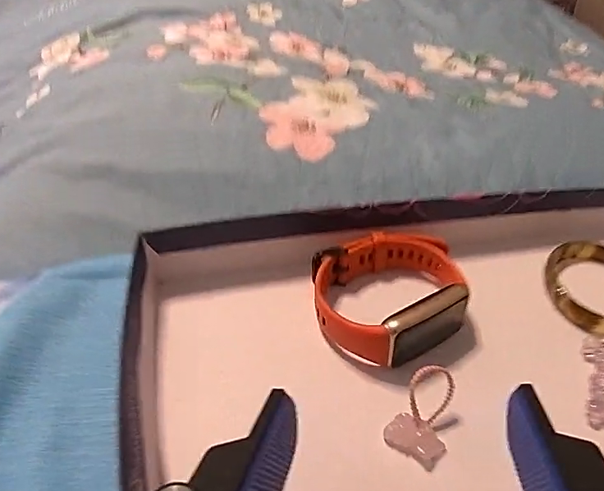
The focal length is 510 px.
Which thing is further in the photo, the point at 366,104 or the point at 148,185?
the point at 366,104

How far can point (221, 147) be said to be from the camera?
42.1 cm

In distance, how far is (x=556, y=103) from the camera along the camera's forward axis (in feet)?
1.990

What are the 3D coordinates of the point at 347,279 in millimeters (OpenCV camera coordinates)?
(21, 16, 233)

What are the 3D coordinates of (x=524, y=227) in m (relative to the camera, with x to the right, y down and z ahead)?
(0.117, -0.010, 0.249)

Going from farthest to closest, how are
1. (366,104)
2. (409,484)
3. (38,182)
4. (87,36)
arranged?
1. (87,36)
2. (366,104)
3. (38,182)
4. (409,484)

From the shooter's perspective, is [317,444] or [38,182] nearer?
[317,444]

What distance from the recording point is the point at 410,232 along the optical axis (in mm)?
240

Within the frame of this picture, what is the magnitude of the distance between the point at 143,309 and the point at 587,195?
23.7 centimetres

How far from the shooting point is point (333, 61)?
63.5cm

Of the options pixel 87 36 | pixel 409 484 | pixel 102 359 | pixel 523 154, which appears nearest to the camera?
pixel 409 484

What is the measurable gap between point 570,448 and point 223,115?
42.1 cm

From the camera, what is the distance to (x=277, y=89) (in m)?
0.497

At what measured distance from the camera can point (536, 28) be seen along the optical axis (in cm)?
90.2

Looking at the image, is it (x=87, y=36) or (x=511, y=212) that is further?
(x=87, y=36)

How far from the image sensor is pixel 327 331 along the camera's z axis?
0.203 meters

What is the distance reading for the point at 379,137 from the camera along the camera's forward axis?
45.7 centimetres

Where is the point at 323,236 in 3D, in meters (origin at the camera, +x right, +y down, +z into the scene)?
(0.010, -0.004, 0.235)

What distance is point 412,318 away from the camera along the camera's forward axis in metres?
0.186

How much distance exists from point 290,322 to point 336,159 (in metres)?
0.239

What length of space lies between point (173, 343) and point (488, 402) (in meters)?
0.133

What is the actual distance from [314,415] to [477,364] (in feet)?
0.236

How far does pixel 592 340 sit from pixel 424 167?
260 mm
